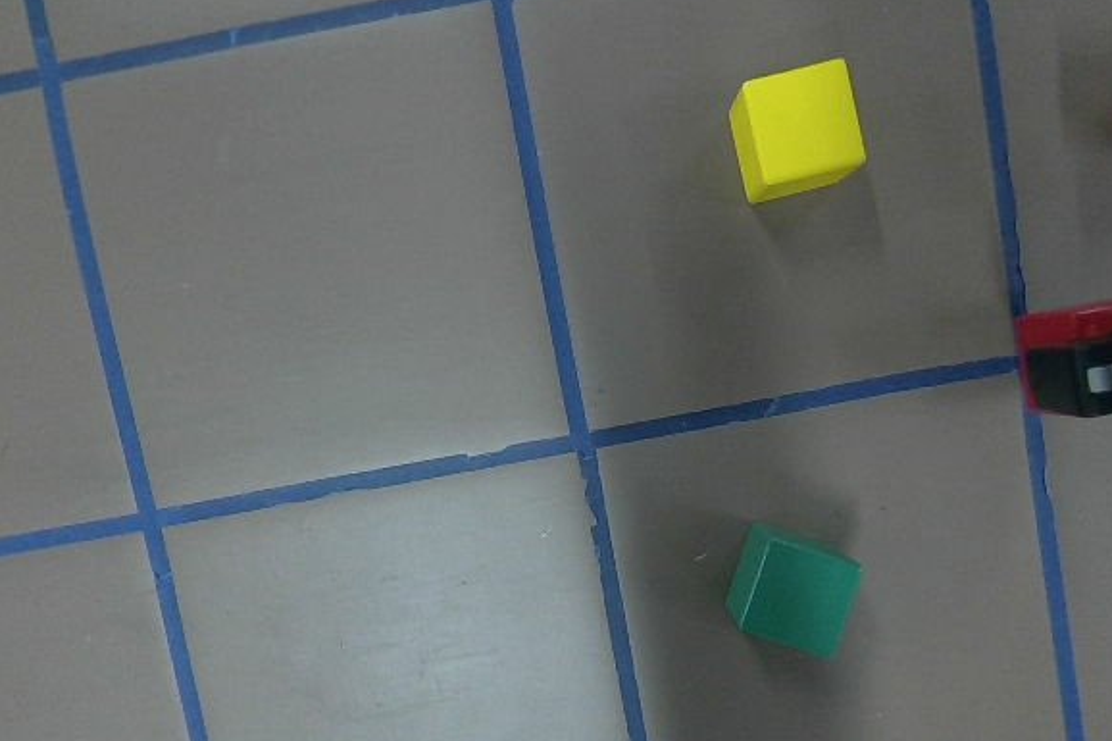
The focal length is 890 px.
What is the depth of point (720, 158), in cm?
46.7
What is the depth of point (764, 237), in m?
0.470
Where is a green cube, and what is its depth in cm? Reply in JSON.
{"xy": [795, 587], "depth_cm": 43.6}
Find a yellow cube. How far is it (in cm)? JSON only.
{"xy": [795, 120], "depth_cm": 41.8}
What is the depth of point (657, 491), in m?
0.483
